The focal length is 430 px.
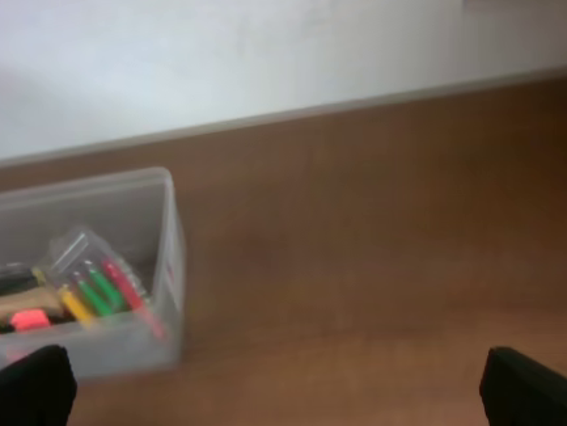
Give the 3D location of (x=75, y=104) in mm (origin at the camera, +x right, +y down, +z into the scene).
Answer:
(-325, -170, 653)

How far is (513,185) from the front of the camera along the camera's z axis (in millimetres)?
507

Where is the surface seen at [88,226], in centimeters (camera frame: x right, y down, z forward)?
(-22.3, 1.5, 47.9)

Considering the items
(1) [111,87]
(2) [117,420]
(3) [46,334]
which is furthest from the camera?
(1) [111,87]

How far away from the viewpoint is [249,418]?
1.143ft

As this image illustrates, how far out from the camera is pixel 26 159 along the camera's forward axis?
2.209ft

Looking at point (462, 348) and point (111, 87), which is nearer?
point (462, 348)

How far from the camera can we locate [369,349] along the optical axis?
14.98 inches

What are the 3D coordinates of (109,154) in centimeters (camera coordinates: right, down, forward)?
(-27.1, -9.2, 65.3)

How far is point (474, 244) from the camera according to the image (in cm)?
45.1

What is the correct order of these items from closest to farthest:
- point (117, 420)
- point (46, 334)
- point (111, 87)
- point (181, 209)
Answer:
point (46, 334), point (117, 420), point (181, 209), point (111, 87)

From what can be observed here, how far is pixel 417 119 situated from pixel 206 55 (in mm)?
325

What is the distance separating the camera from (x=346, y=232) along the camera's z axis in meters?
0.483

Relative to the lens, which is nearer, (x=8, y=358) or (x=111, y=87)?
(x=8, y=358)

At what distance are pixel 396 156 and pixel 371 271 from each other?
0.197 m

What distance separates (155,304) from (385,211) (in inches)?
11.35

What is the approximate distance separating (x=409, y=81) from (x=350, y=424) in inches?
21.41

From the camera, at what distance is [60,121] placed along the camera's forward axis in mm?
668

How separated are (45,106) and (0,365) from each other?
0.444m

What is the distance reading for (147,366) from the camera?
15.38 inches

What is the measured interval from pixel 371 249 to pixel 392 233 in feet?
0.108

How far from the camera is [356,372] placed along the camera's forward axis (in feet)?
1.205

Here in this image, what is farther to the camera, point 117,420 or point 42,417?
point 117,420
